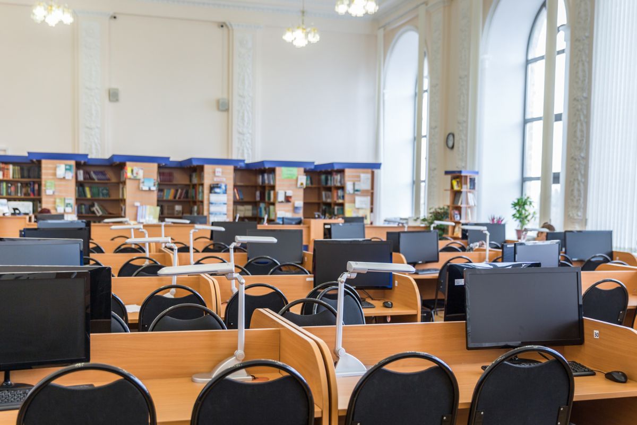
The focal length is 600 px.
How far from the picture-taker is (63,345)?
235 cm

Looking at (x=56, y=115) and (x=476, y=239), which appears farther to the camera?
(x=56, y=115)

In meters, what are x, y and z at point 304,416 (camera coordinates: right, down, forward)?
(-0.05, 0.70, 2.04)

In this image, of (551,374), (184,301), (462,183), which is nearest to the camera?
(551,374)

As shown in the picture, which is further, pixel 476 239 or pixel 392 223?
pixel 392 223

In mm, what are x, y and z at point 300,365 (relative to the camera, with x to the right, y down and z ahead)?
(-74, 619, 2414)

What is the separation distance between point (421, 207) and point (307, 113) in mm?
3794

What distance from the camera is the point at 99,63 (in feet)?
43.8

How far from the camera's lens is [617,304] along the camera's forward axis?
422cm

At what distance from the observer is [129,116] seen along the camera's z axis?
1363 centimetres

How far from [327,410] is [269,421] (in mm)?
259

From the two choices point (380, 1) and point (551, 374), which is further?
point (380, 1)

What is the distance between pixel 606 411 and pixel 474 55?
9.36 metres

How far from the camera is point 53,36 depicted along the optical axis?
1317 centimetres

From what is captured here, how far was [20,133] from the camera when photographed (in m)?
12.9

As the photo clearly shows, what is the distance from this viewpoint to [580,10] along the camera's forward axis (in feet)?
27.3

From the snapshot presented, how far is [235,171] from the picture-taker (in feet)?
46.7

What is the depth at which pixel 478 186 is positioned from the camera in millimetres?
11172

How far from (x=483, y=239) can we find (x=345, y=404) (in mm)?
6451

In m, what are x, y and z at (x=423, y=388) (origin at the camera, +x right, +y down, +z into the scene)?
(0.38, 0.64, 2.17)

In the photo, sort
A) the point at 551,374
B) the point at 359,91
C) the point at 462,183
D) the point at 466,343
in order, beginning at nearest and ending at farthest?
the point at 551,374, the point at 466,343, the point at 462,183, the point at 359,91

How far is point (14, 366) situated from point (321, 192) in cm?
1254

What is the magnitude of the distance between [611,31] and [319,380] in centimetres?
749
